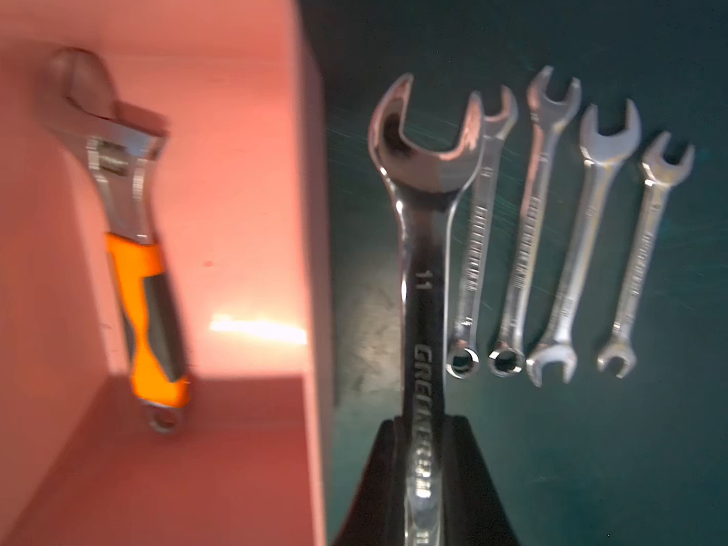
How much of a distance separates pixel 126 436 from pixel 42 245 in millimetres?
115

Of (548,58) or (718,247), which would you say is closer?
(548,58)

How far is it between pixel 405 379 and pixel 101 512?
203 mm

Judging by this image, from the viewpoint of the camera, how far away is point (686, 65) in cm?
16.8

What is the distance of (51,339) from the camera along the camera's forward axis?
0.671 ft

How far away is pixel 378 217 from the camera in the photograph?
203mm

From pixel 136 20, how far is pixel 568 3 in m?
0.21

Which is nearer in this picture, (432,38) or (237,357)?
(432,38)

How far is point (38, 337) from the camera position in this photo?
19.8 cm

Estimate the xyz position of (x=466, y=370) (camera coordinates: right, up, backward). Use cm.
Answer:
(7.0, -6.0, -22.6)

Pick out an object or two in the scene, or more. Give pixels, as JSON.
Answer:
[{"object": "silver combination wrench", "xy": [422, 254]}]

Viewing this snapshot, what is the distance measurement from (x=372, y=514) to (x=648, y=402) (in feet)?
0.86

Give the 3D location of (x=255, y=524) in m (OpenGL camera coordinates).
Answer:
(-0.054, -0.120, -0.189)

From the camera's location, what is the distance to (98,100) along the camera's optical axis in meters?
0.18

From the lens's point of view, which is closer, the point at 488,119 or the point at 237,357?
the point at 488,119

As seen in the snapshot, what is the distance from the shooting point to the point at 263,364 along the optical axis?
22.9 cm

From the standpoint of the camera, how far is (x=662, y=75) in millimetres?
171

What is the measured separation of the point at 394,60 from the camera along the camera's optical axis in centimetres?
17.9
